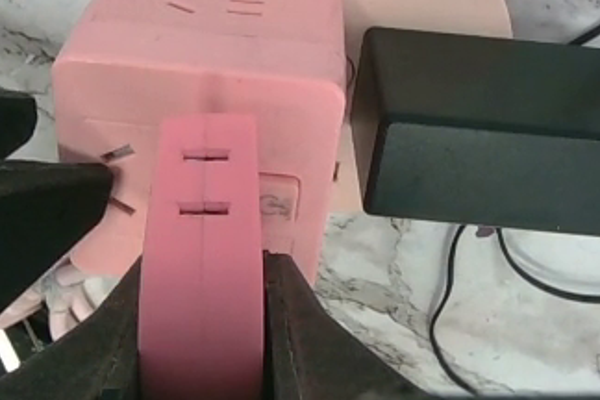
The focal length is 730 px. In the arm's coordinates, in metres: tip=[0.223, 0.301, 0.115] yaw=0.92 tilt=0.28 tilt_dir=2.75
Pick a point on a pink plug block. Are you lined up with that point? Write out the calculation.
Pink plug block: pixel (200, 310)
Spot straight below the gripper: (225, 267)
Gap right in the picture ≈ 0.001 m
Gap up in the picture ≈ 0.025 m (as if seen from straight overhead; perspective puts the point's pixel below the landing spot)
Picture right, in the arm's axes = (cos(yaw), sin(yaw)) = (cos(0.92), sin(0.92)) = (0.606, 0.796)
Picture up, in the arm's axes = (-sin(yaw), cos(yaw)) = (-0.796, 0.606)
Move = gap right * picture right + gap up * picture up = 0.001 * (0.606, 0.796) + 0.025 * (-0.796, 0.606) = (-0.019, 0.016) m
New position = tip + move = (0.223, 0.301) + (-0.019, 0.016) = (0.204, 0.317) m
Length of the move = sqrt((-0.019)^2 + 0.016^2) = 0.025 m
Lined up (within 0.02 m)? 0.025 >= 0.02, so no
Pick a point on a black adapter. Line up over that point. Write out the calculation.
Black adapter: pixel (480, 130)
Spot straight below the gripper: (225, 267)
Gap right in the picture ≈ 0.054 m
Gap up in the picture ≈ 0.015 m
Picture right, in the arm's axes = (cos(yaw), sin(yaw)) = (cos(0.92), sin(0.92)) = (0.606, 0.796)
Picture up, in the arm's axes = (-sin(yaw), cos(yaw)) = (-0.796, 0.606)
Move = gap right * picture right + gap up * picture up = 0.054 * (0.606, 0.796) + 0.015 * (-0.796, 0.606) = (0.021, 0.052) m
New position = tip + move = (0.223, 0.301) + (0.021, 0.052) = (0.244, 0.353) m
Length of the move = sqrt(0.021^2 + 0.052^2) = 0.056 m
Lined up before moving (within 0.02 m)? 0.056 >= 0.02, so no
